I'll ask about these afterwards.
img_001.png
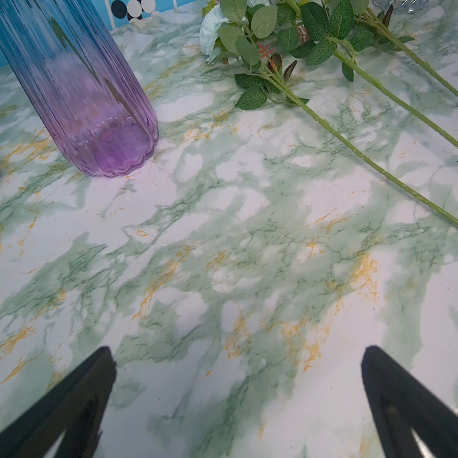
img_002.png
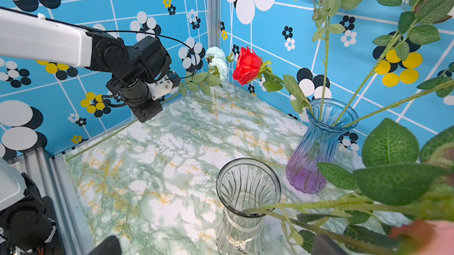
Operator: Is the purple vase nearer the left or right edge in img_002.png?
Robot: Right.
